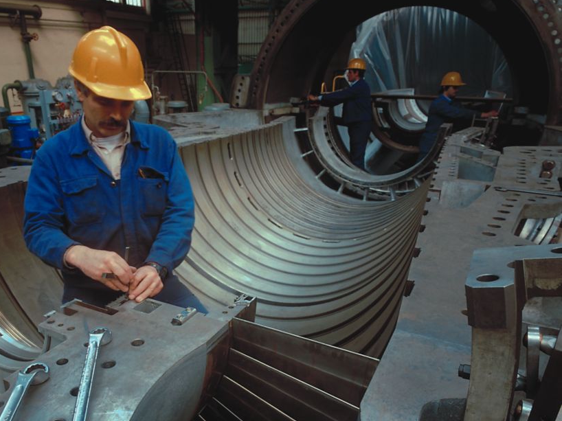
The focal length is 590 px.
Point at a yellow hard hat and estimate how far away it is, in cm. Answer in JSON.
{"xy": [110, 65], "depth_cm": 172.4}
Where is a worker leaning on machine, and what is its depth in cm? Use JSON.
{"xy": [112, 187], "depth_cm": 186.6}
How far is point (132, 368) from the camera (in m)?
1.227
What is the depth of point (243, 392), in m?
1.443
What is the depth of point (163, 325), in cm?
136.8
